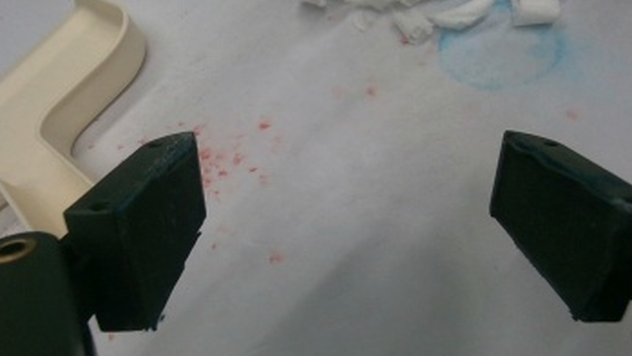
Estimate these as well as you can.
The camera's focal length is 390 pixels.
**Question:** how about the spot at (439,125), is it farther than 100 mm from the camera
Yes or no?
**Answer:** yes

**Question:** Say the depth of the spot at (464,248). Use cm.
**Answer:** approx. 11.7 cm

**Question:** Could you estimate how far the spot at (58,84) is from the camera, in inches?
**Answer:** approx. 8.7 in

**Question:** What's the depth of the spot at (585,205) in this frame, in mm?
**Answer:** approx. 71 mm

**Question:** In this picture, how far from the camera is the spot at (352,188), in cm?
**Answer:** approx. 13.8 cm

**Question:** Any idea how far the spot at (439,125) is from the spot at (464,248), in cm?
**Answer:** approx. 4.7 cm

